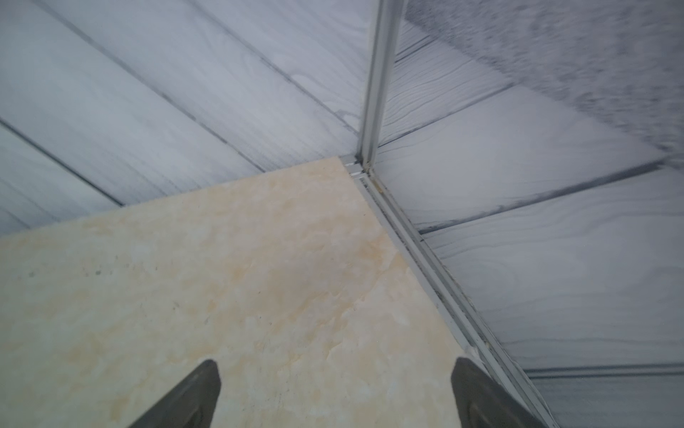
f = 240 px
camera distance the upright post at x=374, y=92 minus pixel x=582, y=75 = 20.1 cm
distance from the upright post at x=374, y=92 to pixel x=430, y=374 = 38.1 cm
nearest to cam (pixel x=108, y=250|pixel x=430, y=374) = Pixel x=430, y=374
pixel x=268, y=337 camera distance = 27.1 cm
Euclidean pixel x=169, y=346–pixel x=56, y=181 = 28.2 cm
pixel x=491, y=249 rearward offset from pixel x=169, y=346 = 4.9 cm
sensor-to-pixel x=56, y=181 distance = 33.1 cm
